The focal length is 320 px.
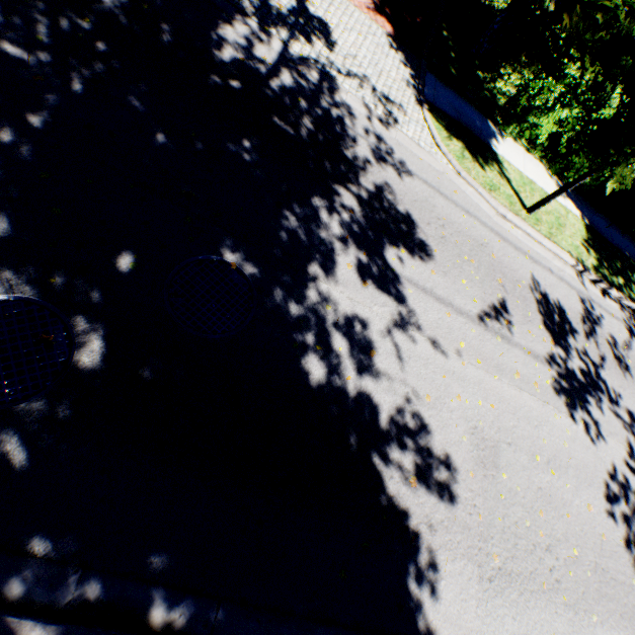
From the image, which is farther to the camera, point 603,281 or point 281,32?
point 603,281

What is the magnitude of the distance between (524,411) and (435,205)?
453 cm

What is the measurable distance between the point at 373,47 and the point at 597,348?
9293mm

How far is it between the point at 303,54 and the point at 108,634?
9.29m

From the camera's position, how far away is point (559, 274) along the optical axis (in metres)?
8.44

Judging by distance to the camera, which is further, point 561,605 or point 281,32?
point 281,32

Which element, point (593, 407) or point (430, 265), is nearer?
point (430, 265)

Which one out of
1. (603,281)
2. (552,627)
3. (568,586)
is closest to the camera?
(552,627)

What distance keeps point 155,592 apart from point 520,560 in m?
5.18

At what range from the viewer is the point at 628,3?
754 cm

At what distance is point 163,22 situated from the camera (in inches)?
214

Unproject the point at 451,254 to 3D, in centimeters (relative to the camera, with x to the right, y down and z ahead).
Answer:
(278, -131, 674)

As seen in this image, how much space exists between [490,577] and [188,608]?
13.7 feet

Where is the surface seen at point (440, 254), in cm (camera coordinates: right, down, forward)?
(248, -127, 658)

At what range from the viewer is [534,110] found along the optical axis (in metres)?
8.78

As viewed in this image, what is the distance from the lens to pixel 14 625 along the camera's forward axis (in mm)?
2632

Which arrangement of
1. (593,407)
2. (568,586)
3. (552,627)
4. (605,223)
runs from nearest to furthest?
(552,627), (568,586), (593,407), (605,223)

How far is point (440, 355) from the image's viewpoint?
5.70 m

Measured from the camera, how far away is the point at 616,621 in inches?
215

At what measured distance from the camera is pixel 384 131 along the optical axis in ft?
23.3

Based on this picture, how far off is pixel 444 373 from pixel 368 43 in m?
8.14

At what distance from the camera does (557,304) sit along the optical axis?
793 cm

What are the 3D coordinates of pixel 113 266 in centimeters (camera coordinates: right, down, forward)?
(-246, -61, 391)
